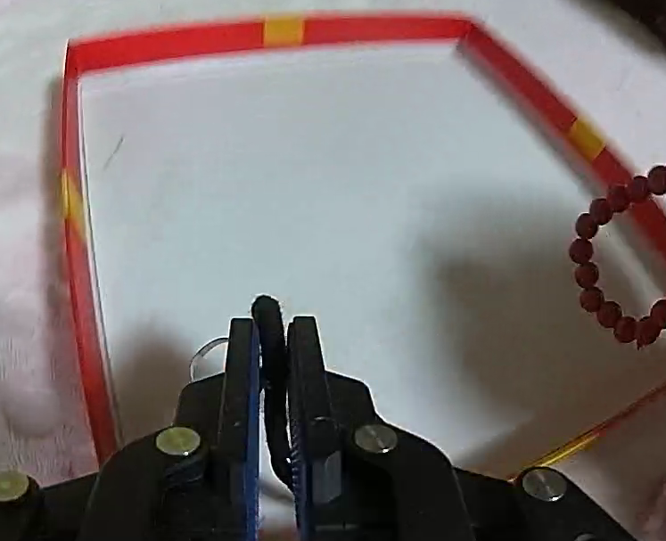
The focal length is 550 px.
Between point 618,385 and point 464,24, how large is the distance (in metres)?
0.248

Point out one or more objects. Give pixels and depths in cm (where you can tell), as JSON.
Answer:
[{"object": "shallow red-rimmed box", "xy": [358, 29], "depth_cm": 31.8}, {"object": "black cord-like band", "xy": [269, 315]}, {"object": "bracelet", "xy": [644, 322]}]

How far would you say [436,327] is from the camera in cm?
20.6

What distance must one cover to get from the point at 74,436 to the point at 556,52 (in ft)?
1.426

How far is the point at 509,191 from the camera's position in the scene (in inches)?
10.46

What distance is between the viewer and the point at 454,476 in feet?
0.246

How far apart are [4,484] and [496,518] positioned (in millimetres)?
71

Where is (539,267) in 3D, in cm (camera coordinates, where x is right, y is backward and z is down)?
(9.4, -23.6, 0.1)

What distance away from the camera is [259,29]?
28.8cm

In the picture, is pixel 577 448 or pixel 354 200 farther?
pixel 354 200

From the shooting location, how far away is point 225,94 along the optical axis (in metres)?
0.275

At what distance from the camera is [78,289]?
0.174m

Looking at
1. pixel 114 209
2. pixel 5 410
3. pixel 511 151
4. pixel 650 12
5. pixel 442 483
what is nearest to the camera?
pixel 442 483

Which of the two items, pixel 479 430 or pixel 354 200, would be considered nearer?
pixel 479 430

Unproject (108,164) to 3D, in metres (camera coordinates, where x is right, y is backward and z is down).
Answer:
(-0.102, -0.231, -0.047)

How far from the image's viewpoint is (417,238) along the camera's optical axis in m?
0.233

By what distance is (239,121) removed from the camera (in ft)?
0.863

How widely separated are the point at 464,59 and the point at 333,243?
19.7 centimetres
